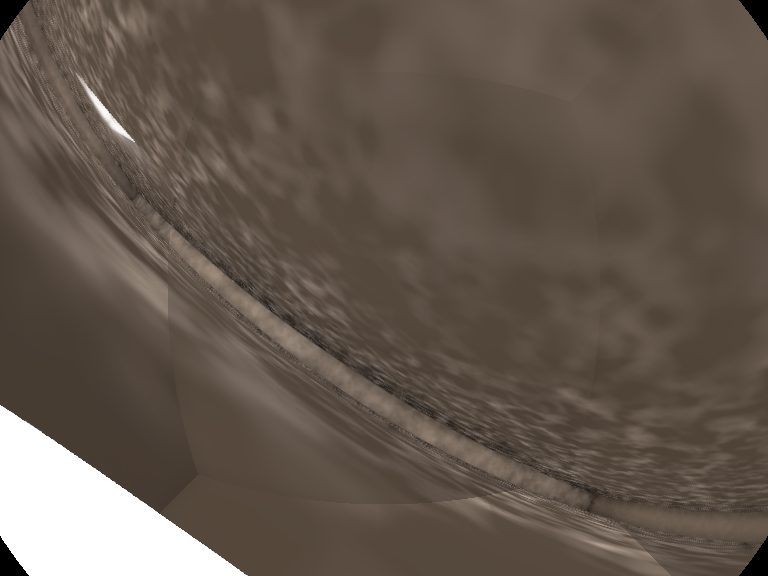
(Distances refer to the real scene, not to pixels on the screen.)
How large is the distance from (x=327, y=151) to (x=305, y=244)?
0.450 feet

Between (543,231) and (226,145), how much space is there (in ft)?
0.757

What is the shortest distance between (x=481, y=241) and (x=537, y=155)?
54 mm

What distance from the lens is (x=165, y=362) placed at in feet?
0.098

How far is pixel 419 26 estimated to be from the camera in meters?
0.056

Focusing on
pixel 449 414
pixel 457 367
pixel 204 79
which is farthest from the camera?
pixel 449 414

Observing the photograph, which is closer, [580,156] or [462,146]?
[580,156]

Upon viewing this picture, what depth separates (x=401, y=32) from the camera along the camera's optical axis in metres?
0.060

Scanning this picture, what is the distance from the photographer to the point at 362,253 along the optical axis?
203 mm

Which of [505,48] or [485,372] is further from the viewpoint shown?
[485,372]

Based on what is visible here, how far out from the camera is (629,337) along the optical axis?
0.331ft

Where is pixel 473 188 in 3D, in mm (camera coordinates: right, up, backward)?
(35, 39, -100)

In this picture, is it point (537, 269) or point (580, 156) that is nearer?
point (580, 156)

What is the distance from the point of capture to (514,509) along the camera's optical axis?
0.097m

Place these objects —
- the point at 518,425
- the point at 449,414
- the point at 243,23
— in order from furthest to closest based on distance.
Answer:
the point at 449,414
the point at 518,425
the point at 243,23

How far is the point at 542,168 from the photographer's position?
0.246 ft

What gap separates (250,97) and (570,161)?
0.161 meters

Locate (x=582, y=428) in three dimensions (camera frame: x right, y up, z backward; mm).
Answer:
(230, -163, -232)

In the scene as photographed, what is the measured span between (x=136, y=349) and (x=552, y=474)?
4.207ft

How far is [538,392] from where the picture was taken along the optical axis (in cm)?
22.3

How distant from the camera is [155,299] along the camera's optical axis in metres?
0.054

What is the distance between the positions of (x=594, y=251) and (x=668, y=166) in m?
0.047

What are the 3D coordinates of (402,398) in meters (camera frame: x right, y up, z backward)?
(0.069, -0.415, -0.978)
